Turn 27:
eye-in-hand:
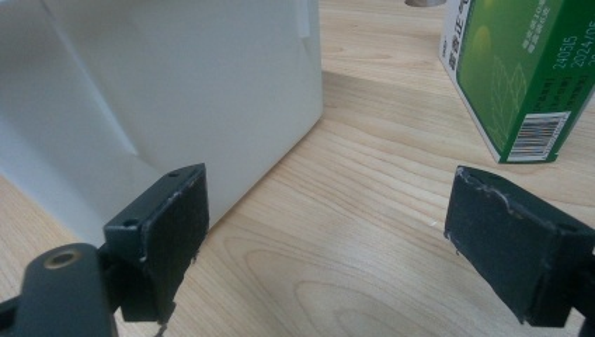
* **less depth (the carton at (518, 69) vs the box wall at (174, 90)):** the box wall
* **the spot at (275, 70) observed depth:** 15.5 centimeters
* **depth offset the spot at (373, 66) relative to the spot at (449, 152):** 9.0 centimeters
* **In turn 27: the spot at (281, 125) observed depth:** 17.6 centimeters
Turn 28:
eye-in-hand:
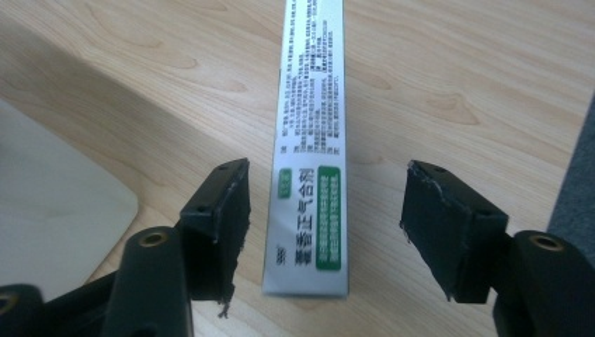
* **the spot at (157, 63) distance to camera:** 25.2 centimeters
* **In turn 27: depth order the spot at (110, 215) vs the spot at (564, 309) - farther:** the spot at (110, 215)
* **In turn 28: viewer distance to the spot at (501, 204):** 19.7 centimeters
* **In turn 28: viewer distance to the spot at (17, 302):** 5.5 centimeters
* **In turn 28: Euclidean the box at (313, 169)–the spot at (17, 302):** 8.3 centimeters
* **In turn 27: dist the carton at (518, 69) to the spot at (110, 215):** 18.9 centimeters
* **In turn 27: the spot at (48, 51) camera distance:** 7.8 centimeters
